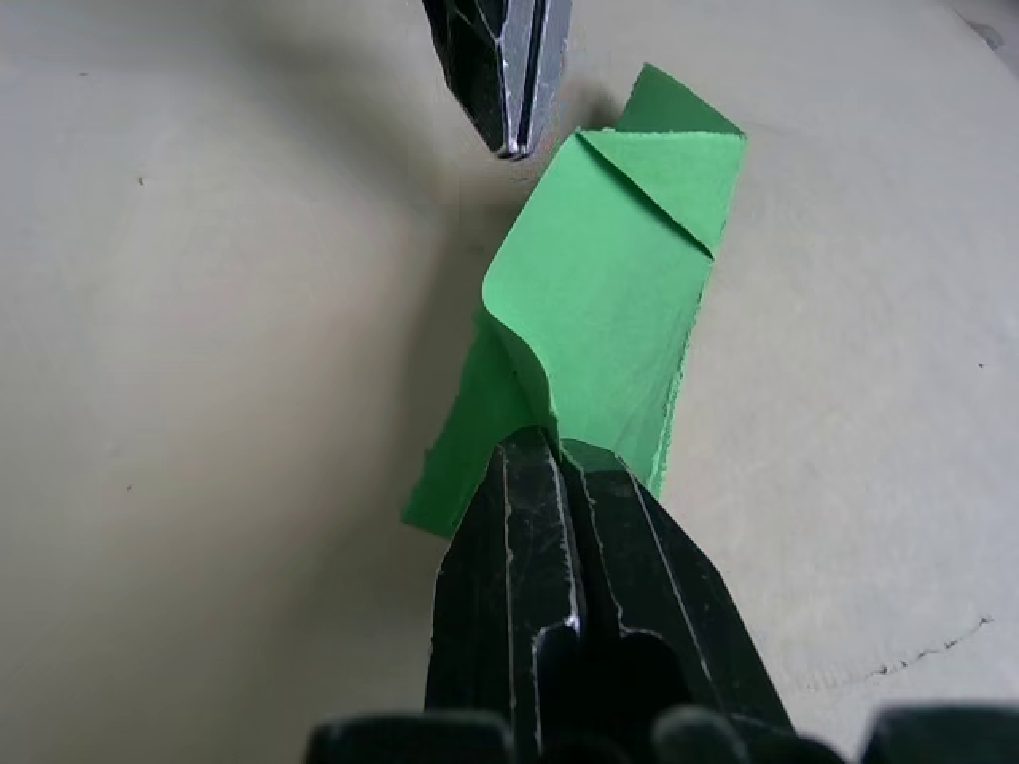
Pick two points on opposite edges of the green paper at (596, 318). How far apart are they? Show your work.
Physical size ≈ 4.3 cm
Edges: (484, 280), (684, 348)
Apparent size = √((684 - 484)² + (348 - 280)²) = 211 px
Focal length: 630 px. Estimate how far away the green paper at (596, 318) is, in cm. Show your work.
Depth = focal length × physical size / apparent size = 630 × 4.3 / 211 = 12.8 cm
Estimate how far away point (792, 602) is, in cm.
10.6
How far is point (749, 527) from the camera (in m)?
0.113
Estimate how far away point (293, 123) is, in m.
0.138
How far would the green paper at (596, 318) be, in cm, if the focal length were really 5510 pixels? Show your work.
Depth = focal length × physical size / apparent size = 5510 × 4.3 / 211 = 112.3 cm
